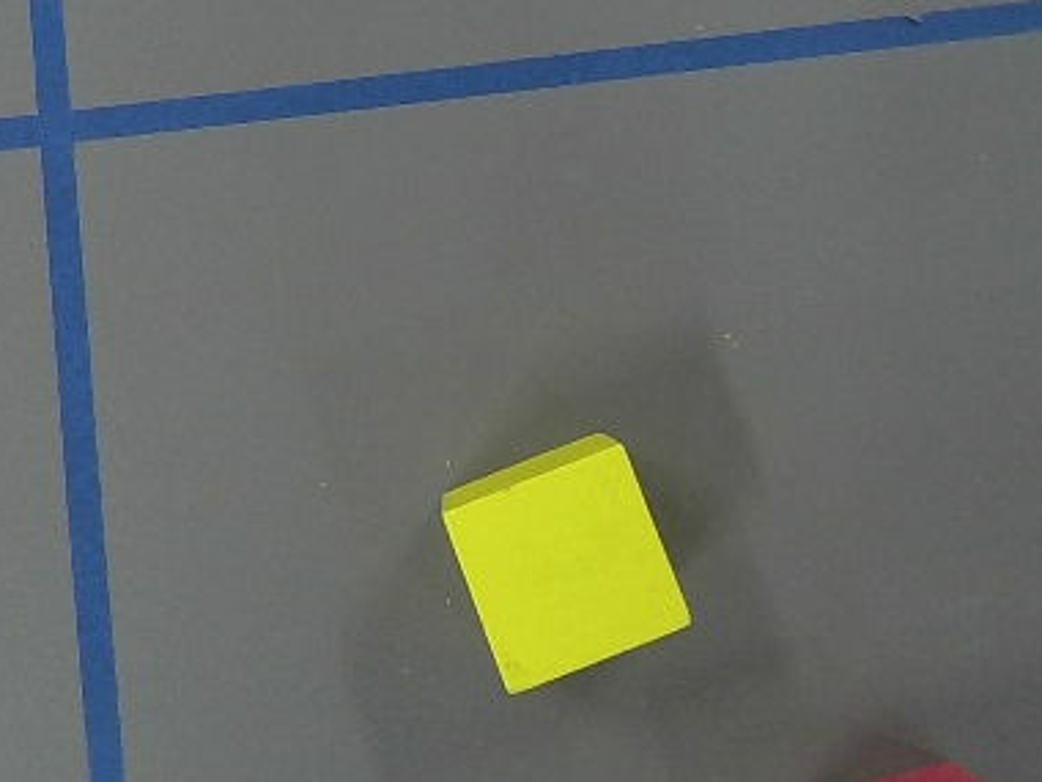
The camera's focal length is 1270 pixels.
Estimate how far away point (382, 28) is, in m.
0.393
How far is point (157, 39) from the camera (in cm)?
39.1
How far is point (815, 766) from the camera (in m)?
0.369
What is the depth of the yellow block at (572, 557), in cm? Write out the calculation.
Real span ≈ 5.0 cm
Endpoints: (473, 596), (654, 525)
Span in pixels = √((654 − 473)² + (596 − 525)²) = 194 px
Distance from the camera = focal length × real span ÷ span in pixels = 1270 × 5.0 ÷ 194 = 32.7 cm
